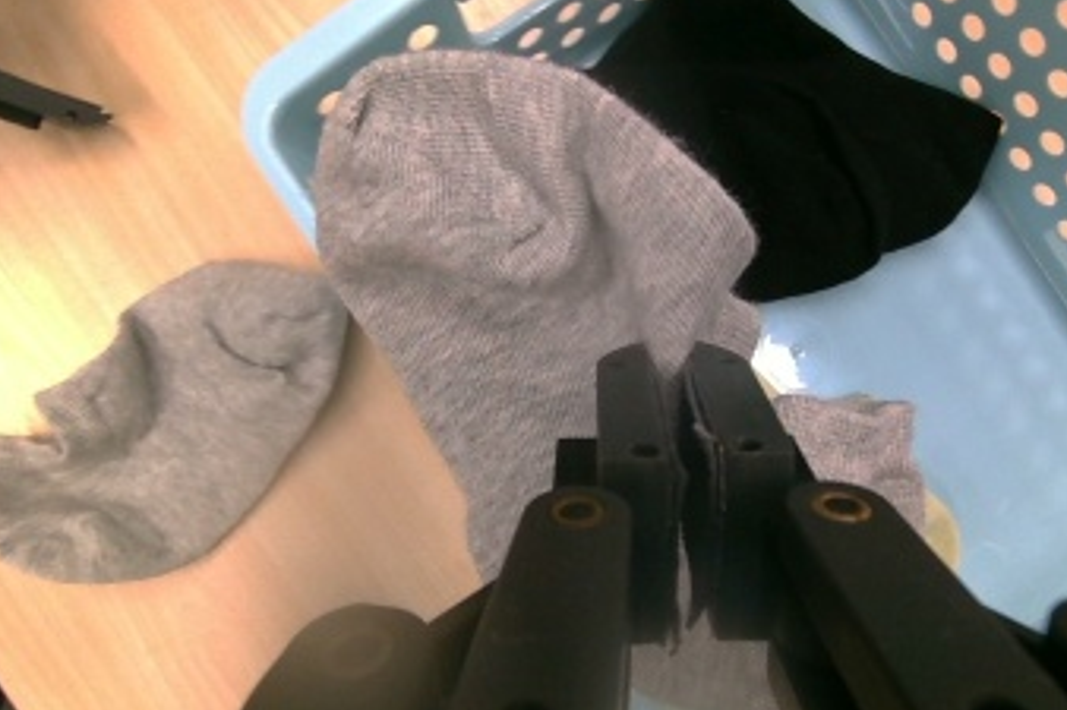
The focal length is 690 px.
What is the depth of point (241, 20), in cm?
25.7
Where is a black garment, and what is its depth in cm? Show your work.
Location: (844, 149)
Endpoints: (610, 52), (922, 238)
Size in pixels = √((922 − 610)² + (238 − 52)²) = 363 px
True size ≈ 12.8 cm
Depth = focal length × true size ÷ size in pixels = 690 × 12.8 ÷ 363 = 24.3 cm
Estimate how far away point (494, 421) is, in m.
0.150
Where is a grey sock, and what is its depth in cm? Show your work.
Location: (112, 497)
Endpoints: (103, 354), (247, 509)
Size in pixels = √((247 − 103)² + (509 − 354)²) = 212 px
True size ≈ 7.2 cm
Depth = focal length × true size ÷ size in pixels = 690 × 7.2 ÷ 212 = 23.4 cm
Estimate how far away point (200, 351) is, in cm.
24.0
